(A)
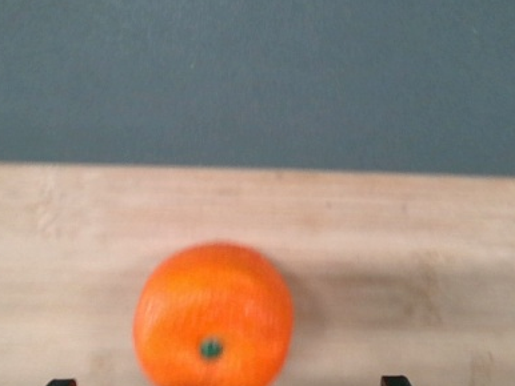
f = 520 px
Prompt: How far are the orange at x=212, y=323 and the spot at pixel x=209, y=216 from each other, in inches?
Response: 2.5 inches

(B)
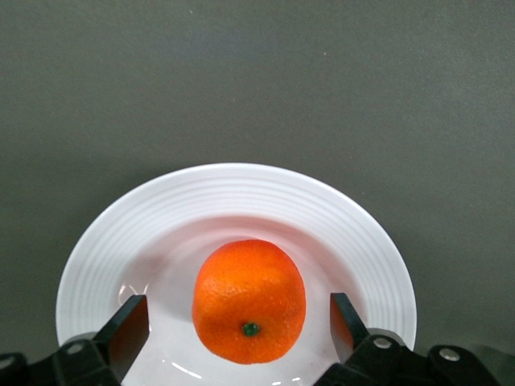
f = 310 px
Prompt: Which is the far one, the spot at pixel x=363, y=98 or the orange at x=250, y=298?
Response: the spot at pixel x=363, y=98

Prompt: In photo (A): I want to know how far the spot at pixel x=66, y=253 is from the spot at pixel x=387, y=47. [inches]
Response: 7.2 inches

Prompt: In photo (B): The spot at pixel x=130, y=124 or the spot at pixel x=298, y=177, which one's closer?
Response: the spot at pixel x=298, y=177

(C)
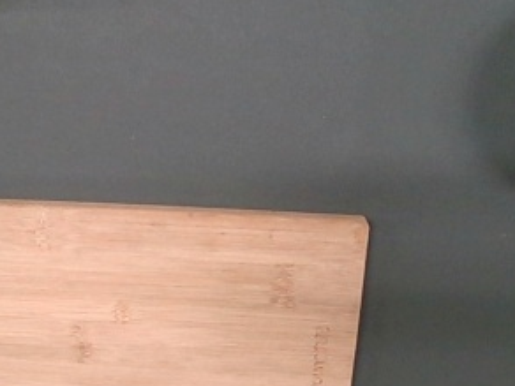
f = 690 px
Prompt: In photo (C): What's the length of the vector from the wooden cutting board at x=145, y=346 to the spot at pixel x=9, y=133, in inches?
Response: 7.5 inches

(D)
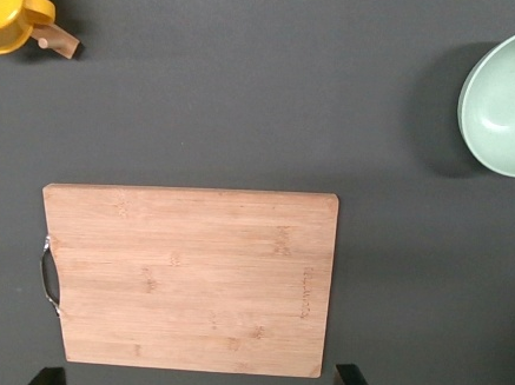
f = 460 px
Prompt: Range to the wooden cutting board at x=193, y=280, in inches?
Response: 20.9 inches

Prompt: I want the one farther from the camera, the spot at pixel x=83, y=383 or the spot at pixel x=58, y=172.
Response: the spot at pixel x=83, y=383

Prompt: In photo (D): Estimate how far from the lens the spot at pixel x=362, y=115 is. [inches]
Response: 19.2 inches

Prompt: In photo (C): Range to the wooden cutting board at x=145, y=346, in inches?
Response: 20.6 inches

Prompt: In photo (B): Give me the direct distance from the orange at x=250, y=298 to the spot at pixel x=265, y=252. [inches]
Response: 1.0 inches

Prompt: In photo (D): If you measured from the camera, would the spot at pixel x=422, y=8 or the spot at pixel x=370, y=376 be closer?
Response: the spot at pixel x=422, y=8

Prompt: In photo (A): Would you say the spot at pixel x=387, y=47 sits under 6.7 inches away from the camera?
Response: no

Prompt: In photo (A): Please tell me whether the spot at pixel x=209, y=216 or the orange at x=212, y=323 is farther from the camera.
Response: the spot at pixel x=209, y=216

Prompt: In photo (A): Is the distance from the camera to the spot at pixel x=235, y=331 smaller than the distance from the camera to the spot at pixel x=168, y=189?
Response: yes

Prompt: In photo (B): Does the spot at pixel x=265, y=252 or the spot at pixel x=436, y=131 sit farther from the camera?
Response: the spot at pixel x=436, y=131

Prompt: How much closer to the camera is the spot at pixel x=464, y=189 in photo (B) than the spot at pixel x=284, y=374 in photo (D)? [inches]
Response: 14.3 inches

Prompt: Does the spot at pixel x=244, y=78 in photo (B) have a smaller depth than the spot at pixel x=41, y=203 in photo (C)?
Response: yes

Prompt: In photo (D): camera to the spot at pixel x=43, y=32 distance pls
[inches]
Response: 17.2 inches

